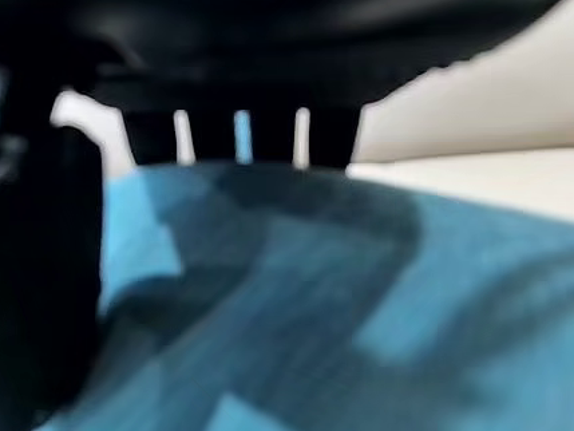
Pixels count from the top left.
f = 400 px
Question: Does the surface at (240,411) lie beyond 10 cm of the camera?
Answer: nope

Question: Tell me by how much the surface at (422,271) is farther from the camera than the surface at (154,411).
Answer: 2.1 cm

Question: How far does the surface at (450,304) lie from the point of view of this shot?
Answer: 8.4 cm

Question: What depth would a depth sensor at the camera report for the surface at (446,58)?
Answer: 6.7 cm

